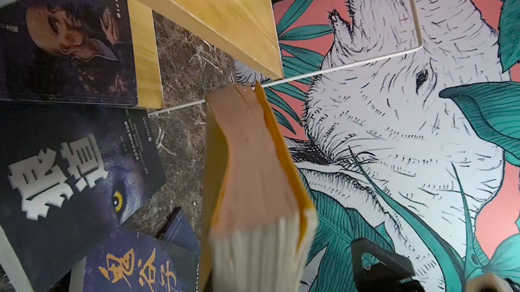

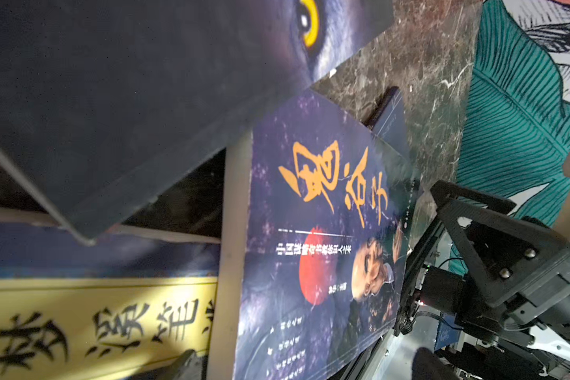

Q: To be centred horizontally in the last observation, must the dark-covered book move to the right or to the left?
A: right
